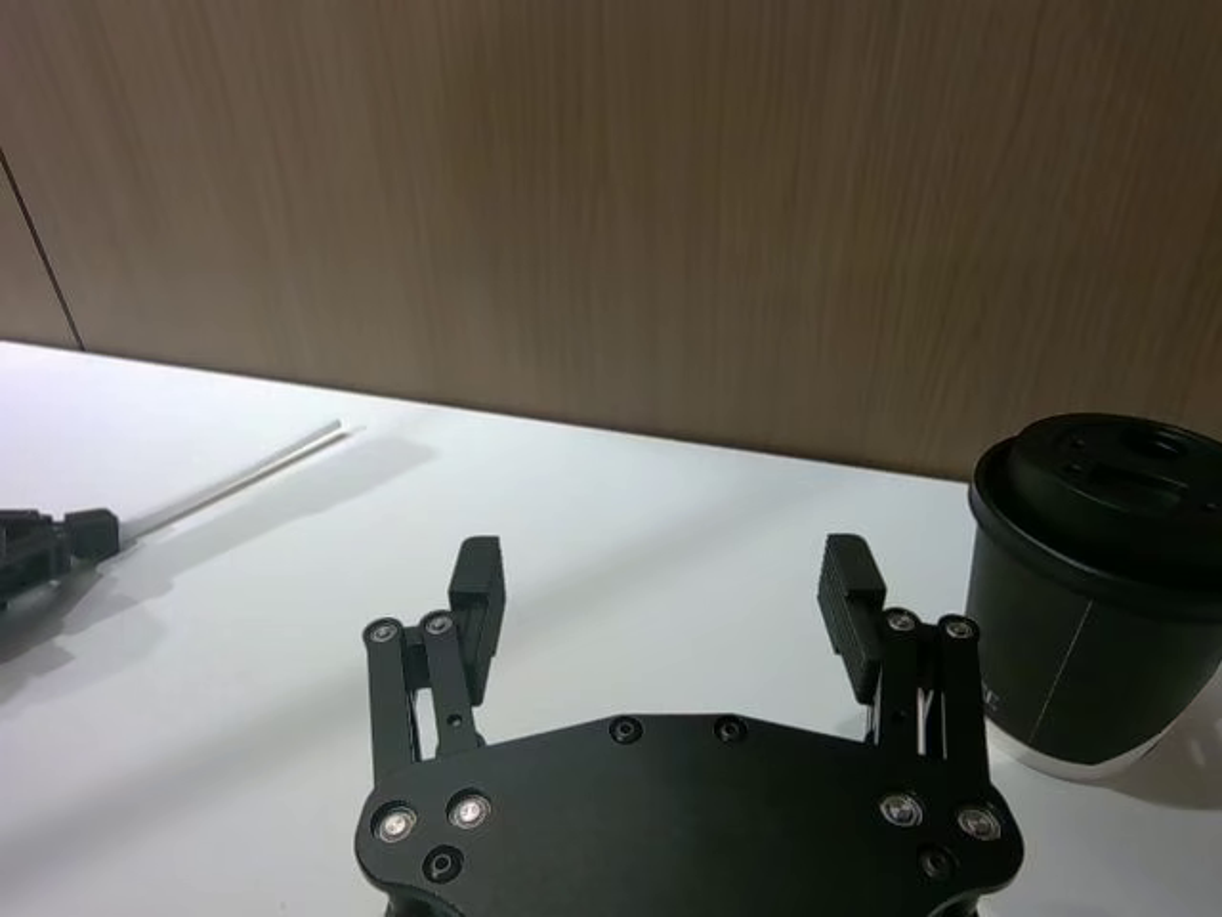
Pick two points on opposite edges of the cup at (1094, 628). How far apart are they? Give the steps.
Real size ~ 11.7 cm
Opposite edges: (1094, 413), (1094, 772)
Apparent size = 772 - 413 = 359 px
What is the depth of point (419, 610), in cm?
34.2
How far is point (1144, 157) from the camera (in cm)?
31.1
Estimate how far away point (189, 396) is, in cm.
53.0
